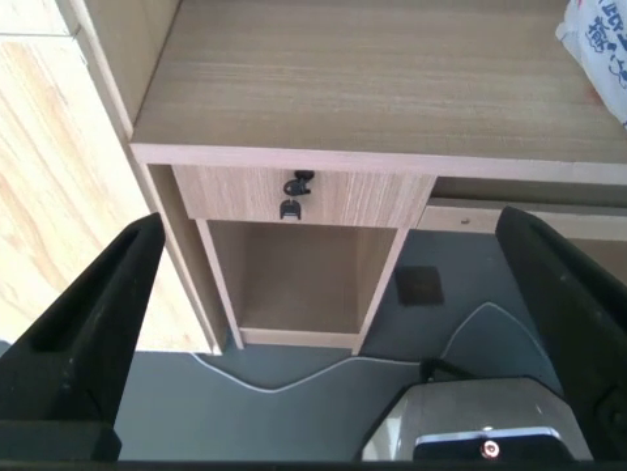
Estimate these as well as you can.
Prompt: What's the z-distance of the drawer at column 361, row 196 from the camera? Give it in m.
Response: Approximately 0.50 m

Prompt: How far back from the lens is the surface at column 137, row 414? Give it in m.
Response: Approximately 0.91 m

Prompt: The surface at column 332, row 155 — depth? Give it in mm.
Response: Approximately 420 mm

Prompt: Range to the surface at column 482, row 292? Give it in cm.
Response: Approximately 113 cm

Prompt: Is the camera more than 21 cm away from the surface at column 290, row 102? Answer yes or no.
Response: Yes

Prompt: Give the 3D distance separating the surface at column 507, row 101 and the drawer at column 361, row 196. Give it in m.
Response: Approximately 0.18 m

